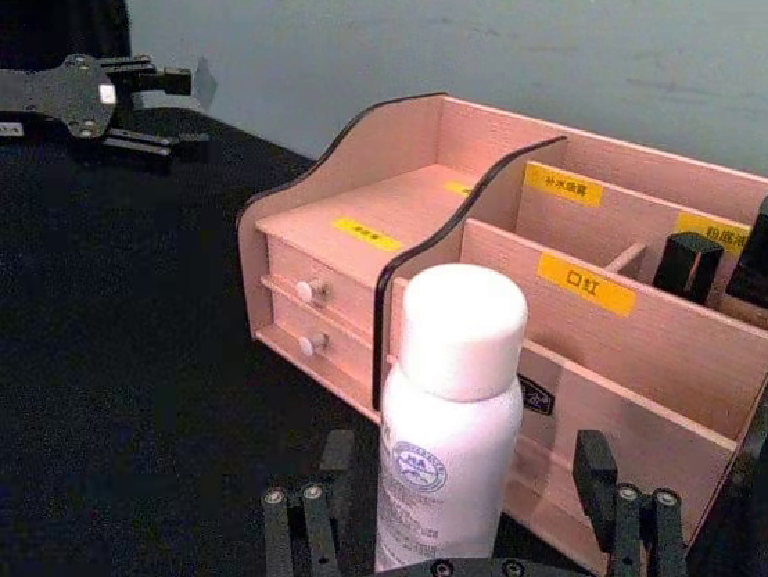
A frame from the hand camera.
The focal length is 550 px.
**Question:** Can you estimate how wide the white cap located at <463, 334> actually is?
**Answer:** Around 3.2 centimeters.

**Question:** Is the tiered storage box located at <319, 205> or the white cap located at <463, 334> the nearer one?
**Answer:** The white cap.

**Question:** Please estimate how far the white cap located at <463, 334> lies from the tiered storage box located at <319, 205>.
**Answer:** Around 23.1 centimeters.

